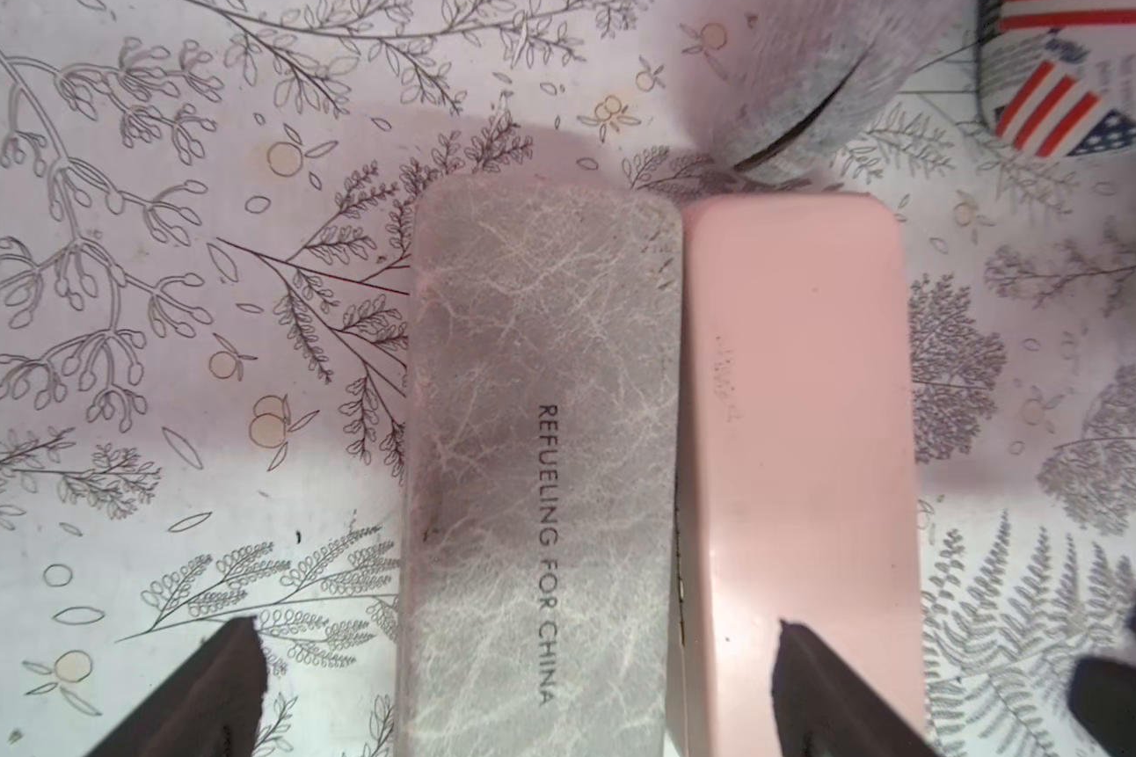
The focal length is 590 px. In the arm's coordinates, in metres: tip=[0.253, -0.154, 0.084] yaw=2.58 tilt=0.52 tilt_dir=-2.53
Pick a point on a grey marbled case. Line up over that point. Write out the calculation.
Grey marbled case: at (540, 446)
Where the gripper would land: (492, 537)
Offset right in the image ≈ 0.012 m
Offset up in the image ≈ 0.019 m
Image right, in the arm's axes = (cos(yaw), sin(yaw)) = (cos(2.58), sin(2.58)) = (-0.846, 0.533)
Image up, in the arm's axes = (-sin(yaw), cos(yaw)) = (-0.533, -0.846)
Move = offset right × image right + offset up × image up = 0.012 × (-0.846, 0.533) + 0.019 × (-0.533, -0.846) = (-0.020, -0.010) m
Goal = tip + move = (0.253, -0.154) + (-0.020, -0.010) = (0.233, -0.164) m
Distance to move = √((-0.020)² + (-0.010)²) = 0.022 m
Lined up to begin with (within 0.02 m)? 0.022 ≥ 0.02, so no
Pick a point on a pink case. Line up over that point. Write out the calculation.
Pink case: at (797, 403)
Where the gripper would land: (492, 537)
Offset right in the image ≈ 0.083 m
Offset up in the image ≈ 0.026 m
Image right, in the arm's axes = (cos(yaw), sin(yaw)) = (cos(2.58), sin(2.58)) = (-0.846, 0.533)
Image up, in the arm's axes = (-sin(yaw), cos(yaw)) = (-0.533, -0.846)
Move = offset right × image right + offset up × image up = 0.083 × (-0.846, 0.533) + 0.026 × (-0.533, -0.846) = (-0.084, 0.022) m
Goal = tip + move = (0.253, -0.154) + (-0.084, 0.022) = (0.169, -0.132) m
Distance to move = √((-0.084)² + 0.022²) = 0.087 m
Lined up to begin with (within 0.02 m)? 0.087 ≥ 0.02, so no
